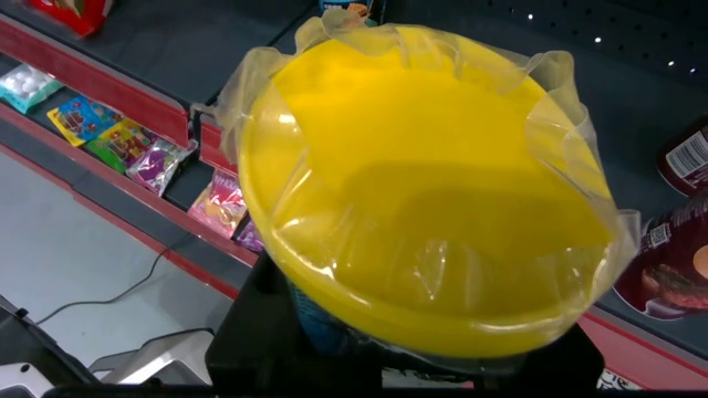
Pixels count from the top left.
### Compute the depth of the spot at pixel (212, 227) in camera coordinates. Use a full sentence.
The spot at pixel (212, 227) is at a depth of 733mm.

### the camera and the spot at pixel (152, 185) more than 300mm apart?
Yes

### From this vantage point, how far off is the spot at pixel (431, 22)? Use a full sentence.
From the viewpoint of this photo, the spot at pixel (431, 22) is 424mm away.

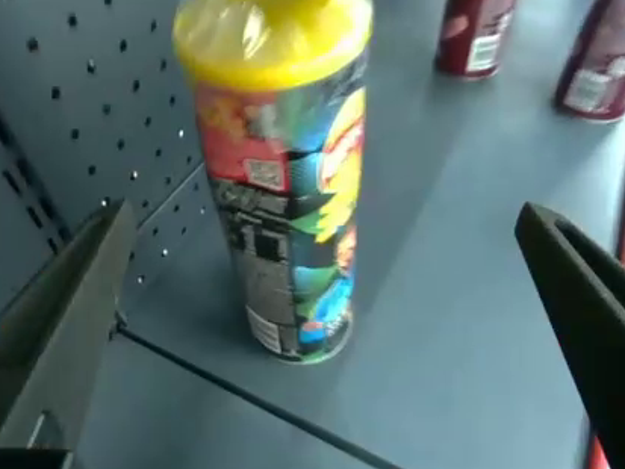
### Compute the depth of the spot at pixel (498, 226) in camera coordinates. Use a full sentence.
The spot at pixel (498, 226) is at a depth of 386mm.

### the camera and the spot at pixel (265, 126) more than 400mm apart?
No

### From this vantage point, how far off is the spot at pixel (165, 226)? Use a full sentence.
From the viewpoint of this photo, the spot at pixel (165, 226) is 358mm away.

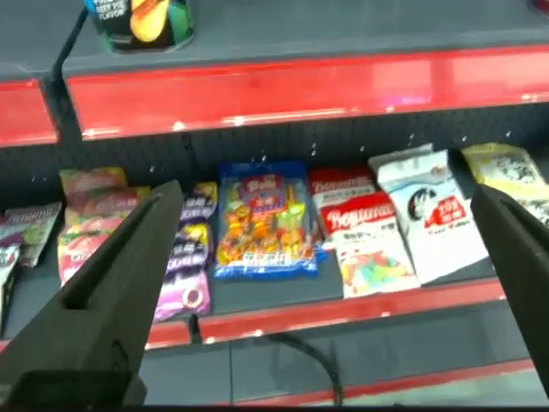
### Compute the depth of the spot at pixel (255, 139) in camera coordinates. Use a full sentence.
The spot at pixel (255, 139) is at a depth of 699mm.

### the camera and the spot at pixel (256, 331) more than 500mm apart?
Yes

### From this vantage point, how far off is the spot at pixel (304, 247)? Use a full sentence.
From the viewpoint of this photo, the spot at pixel (304, 247) is 610mm away.

